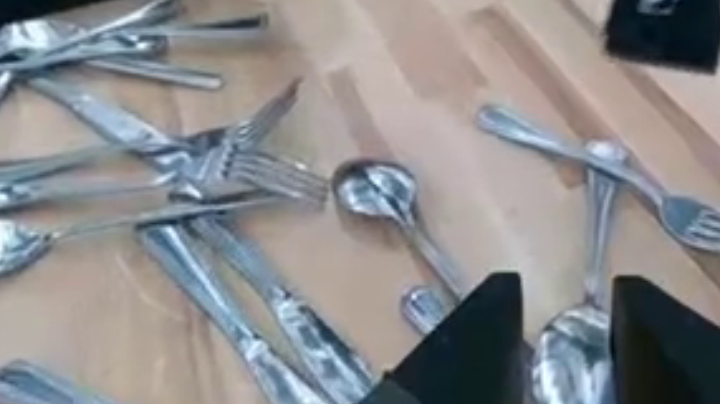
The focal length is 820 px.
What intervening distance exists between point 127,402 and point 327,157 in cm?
16.3

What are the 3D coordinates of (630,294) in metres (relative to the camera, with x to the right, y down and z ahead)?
(0.032, 0.011, 0.095)

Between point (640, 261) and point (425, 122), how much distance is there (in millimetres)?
154

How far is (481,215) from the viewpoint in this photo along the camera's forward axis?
15.96 inches

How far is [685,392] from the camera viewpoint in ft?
0.238

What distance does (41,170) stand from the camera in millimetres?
485

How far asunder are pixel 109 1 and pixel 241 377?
0.358 m

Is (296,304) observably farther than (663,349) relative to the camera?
Yes

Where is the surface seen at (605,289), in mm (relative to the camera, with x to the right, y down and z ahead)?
(111, 39, 360)

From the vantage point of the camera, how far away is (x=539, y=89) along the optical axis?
1.546ft

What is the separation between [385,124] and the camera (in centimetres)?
47.0

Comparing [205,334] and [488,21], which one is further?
[488,21]

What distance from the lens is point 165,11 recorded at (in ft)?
1.946

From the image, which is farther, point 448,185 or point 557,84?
point 557,84

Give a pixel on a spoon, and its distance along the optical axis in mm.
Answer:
[569,372], 326 mm

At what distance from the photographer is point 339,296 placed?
0.383m

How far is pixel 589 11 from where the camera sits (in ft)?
1.721

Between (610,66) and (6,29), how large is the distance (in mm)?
403
